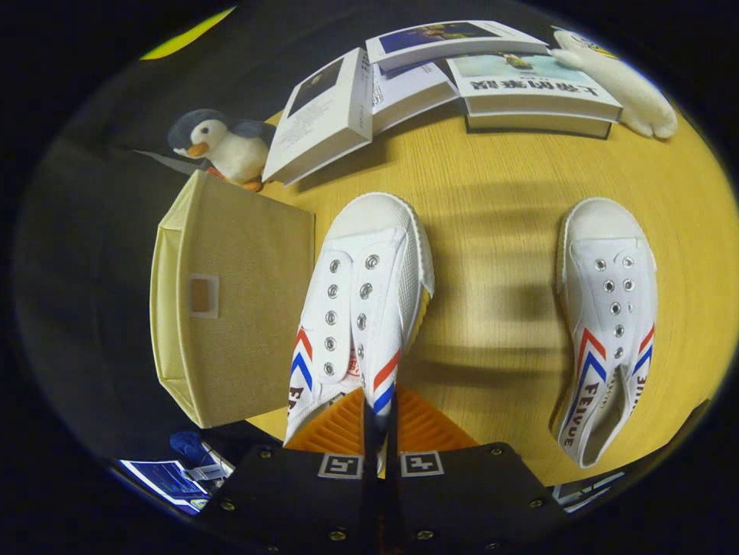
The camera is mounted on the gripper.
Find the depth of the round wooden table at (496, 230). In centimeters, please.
21.1 cm
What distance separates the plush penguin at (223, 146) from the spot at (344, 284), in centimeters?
37.1 cm
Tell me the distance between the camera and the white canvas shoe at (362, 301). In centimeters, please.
13.2 cm
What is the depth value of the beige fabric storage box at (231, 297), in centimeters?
21.1 cm
